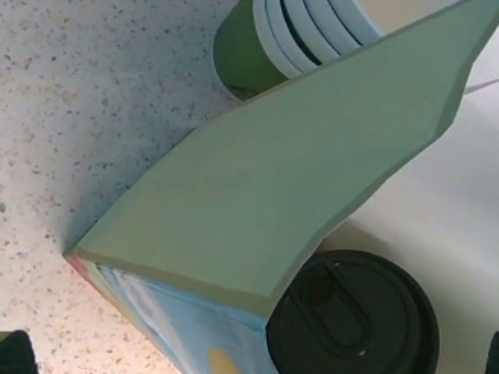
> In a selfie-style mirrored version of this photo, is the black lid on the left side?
yes
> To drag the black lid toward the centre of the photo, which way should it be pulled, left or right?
left
